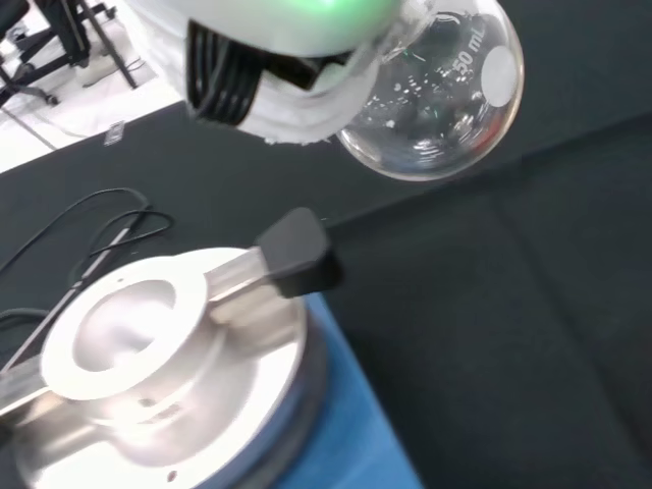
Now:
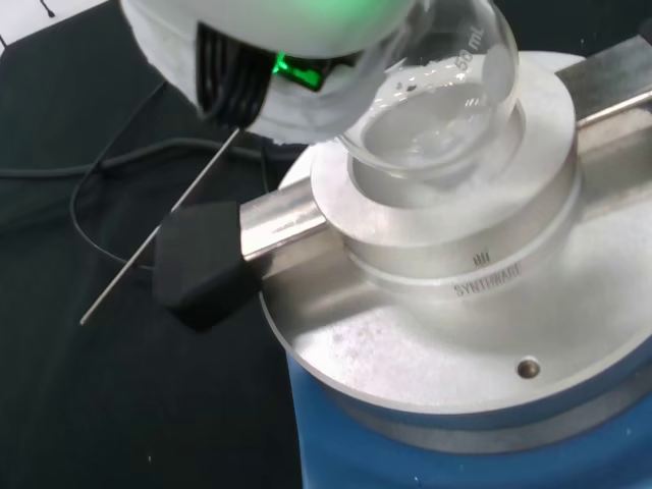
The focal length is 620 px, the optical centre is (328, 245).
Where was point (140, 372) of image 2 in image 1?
out of view
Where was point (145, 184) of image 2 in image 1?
out of view
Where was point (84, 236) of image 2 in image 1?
out of view
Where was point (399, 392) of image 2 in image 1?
out of view
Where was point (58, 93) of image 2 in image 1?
out of view
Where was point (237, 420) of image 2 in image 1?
out of view
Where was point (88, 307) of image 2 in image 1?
out of view
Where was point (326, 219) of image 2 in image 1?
[49, 383]
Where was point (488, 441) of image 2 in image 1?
out of view
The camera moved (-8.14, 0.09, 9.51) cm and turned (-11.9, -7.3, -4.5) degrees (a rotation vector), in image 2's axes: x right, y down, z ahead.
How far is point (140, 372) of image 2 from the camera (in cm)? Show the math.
In image 1: out of view, so can't triangulate
Depth by eye ≈ 33.4 cm
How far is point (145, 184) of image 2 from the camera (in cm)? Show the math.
In image 1: out of view, so can't triangulate
Depth by eye ≈ 43.7 cm
